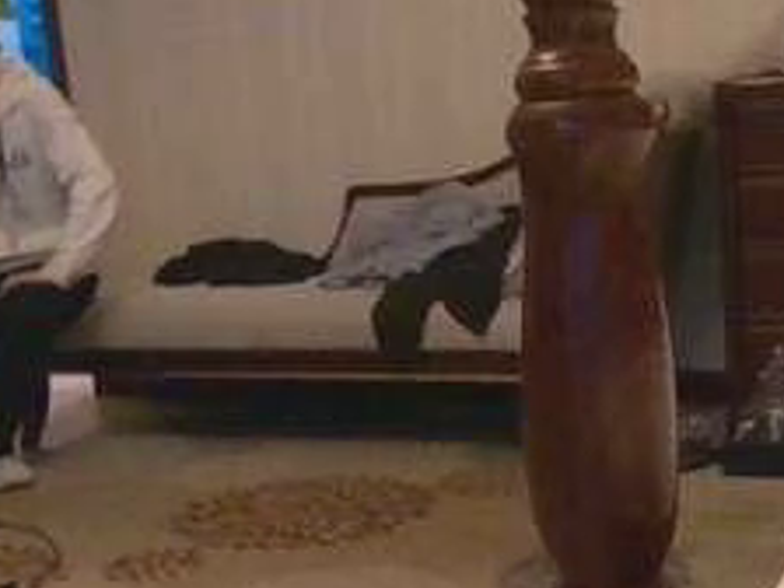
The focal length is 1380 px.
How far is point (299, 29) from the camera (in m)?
4.12
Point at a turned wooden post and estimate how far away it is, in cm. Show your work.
Location: (582, 267)
Edges: (527, 250), (660, 242)
Size in pixels = √((660 - 527)² + (250 - 242)²) = 133 px
Actual size ≈ 8.4 cm
Depth = focal length · actual size / size in pixels = 1380 · 8.4 / 133 = 87.2 cm
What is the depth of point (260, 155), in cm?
425.5
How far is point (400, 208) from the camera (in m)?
3.99
